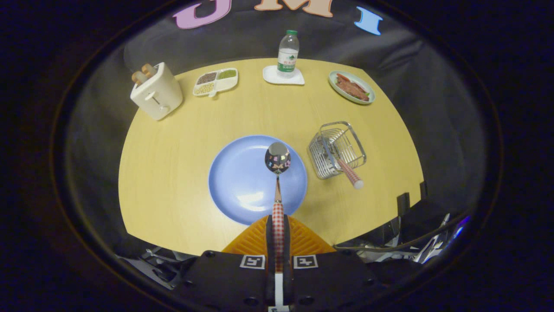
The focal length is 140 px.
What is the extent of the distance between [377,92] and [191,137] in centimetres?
77.7

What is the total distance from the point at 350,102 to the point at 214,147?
1.532 feet

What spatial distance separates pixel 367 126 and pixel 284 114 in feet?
0.89

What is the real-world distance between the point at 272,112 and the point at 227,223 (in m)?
0.34

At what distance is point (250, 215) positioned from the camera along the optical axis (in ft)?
0.86

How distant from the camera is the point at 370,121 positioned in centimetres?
39.5

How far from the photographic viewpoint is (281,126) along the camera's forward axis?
0.35m

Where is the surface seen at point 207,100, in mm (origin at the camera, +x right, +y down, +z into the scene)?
(-226, -222, 366)

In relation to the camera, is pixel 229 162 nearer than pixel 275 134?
Yes

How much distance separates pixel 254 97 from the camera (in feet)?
1.25

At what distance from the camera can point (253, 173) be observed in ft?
0.98

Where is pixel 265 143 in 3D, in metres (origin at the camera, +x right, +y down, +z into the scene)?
(-0.032, -0.048, 0.313)

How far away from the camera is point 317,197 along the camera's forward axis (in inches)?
11.70

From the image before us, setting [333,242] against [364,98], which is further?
[364,98]

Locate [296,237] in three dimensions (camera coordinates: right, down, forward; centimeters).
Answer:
(1.3, 6.9, 9.7)

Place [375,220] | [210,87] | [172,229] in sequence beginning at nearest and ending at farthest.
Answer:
[172,229] → [375,220] → [210,87]

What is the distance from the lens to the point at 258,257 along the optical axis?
6.6 centimetres

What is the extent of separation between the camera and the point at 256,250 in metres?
0.08

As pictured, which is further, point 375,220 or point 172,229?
point 375,220

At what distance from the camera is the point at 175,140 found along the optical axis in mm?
314

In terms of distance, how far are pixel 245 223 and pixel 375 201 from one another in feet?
1.04

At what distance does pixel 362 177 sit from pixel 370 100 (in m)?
0.36

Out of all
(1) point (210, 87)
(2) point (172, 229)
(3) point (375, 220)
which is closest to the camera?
(2) point (172, 229)
